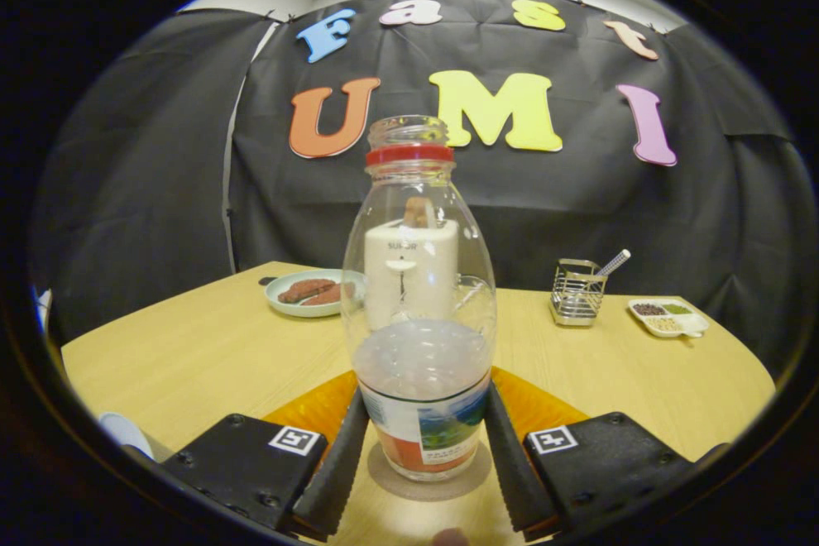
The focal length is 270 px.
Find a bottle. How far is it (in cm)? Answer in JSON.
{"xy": [419, 312], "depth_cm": 9.0}
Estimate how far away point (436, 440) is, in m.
0.098
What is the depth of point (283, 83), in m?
0.700
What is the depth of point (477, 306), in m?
0.098
